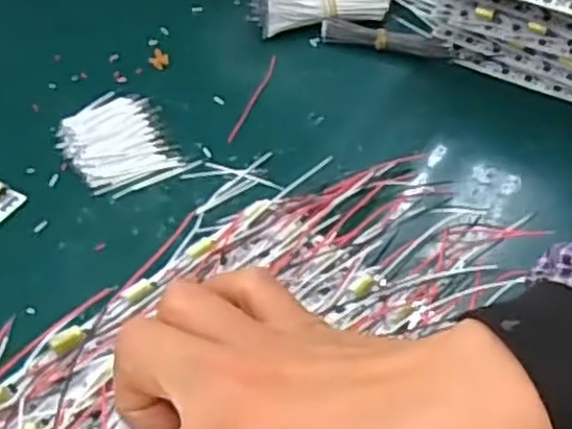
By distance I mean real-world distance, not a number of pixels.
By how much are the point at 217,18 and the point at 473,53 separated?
0.571 ft

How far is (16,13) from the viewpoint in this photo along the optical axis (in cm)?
51.5

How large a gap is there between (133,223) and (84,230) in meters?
0.02

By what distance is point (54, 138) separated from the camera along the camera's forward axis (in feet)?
1.39

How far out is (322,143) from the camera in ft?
1.42

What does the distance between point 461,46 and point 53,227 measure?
275 millimetres

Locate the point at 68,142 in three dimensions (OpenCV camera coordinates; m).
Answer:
(-0.116, -0.040, 0.418)

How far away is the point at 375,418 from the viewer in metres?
0.23

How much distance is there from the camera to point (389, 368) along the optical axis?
24.2 centimetres

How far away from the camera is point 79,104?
444 mm

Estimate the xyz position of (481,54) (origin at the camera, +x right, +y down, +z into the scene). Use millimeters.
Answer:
(128, -104, 476)

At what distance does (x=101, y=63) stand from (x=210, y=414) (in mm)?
291

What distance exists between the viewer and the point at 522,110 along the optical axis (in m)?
0.46

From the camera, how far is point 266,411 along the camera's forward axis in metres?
0.24

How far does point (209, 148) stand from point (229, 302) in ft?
0.53

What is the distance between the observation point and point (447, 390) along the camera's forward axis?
23.2 centimetres

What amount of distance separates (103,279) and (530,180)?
0.771 ft

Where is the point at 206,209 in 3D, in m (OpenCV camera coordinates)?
(-0.039, -0.003, 0.391)
